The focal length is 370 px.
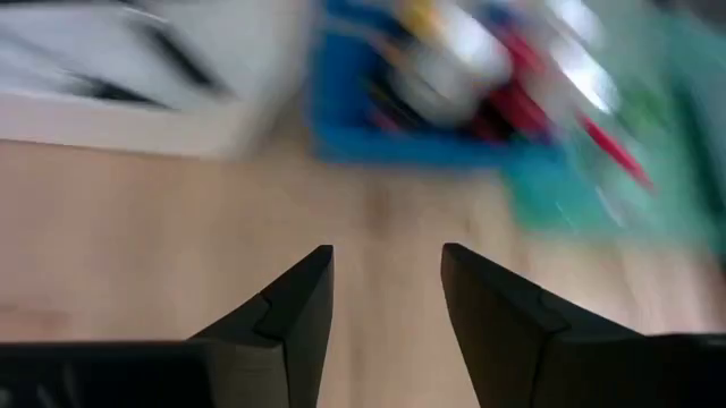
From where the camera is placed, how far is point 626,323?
273 mm

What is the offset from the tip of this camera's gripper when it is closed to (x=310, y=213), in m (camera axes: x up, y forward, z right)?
(0.012, 0.103, -0.040)

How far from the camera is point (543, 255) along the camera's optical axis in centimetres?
26.3

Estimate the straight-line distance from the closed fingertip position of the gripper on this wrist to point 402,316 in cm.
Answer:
11.7

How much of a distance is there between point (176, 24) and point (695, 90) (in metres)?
0.50

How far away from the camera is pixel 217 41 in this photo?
217 millimetres

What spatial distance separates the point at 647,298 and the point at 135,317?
35.2 centimetres

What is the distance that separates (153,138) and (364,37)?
140mm

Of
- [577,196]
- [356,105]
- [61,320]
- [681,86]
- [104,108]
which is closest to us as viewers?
[61,320]

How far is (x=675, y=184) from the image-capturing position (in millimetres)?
341

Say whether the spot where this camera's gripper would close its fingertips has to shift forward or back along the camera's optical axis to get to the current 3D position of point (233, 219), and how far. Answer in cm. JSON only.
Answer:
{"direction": "forward", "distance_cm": 8.8}

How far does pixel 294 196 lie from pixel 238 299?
6.3 centimetres

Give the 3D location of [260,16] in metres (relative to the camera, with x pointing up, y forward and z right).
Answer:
(0.117, 0.230, -0.063)

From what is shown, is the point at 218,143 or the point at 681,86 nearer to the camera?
the point at 218,143

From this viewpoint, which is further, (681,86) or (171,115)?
(681,86)

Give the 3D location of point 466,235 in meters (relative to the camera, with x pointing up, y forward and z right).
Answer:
(-0.022, 0.246, 0.070)

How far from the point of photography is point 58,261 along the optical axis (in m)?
0.17

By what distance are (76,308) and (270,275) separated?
0.09m

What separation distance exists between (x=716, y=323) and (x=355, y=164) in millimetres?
337

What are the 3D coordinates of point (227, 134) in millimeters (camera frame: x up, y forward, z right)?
(38, 205, -74)

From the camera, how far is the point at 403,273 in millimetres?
222

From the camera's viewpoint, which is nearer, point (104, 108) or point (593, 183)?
point (104, 108)

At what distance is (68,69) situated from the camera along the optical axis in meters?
0.18

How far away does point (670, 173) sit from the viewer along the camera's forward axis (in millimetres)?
343

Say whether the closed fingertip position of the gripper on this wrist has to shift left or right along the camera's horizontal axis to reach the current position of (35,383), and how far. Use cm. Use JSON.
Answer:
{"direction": "left", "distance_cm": 4.2}

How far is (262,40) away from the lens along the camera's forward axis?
0.746 ft

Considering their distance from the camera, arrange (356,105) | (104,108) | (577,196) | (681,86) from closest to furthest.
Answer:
(104,108) < (356,105) < (577,196) < (681,86)
